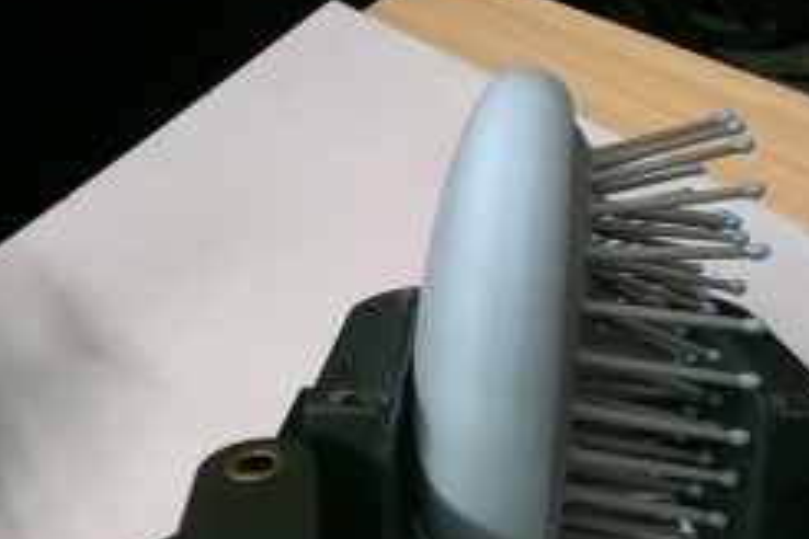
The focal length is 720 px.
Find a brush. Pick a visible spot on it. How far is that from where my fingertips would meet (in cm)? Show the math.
Where the fingertips would meet: pixel (529, 334), depth ≈ 11.2 cm
Brush: pixel (547, 313), depth ≈ 7.4 cm
Forward = object depth − fingertip depth = 7.4 − 11.2 = -3.8 cm
Right of the fingertips ≈ -0.1 cm
Down from the fingertips ≈ -0.4 cm
Straight-line distance = √(forward² + right² + down²) = √((-3.8)² + (-0.1)² + (-0.4)²) = 3.8 cm
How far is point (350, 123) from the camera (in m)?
0.463
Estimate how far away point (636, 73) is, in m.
0.453
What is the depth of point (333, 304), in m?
0.379
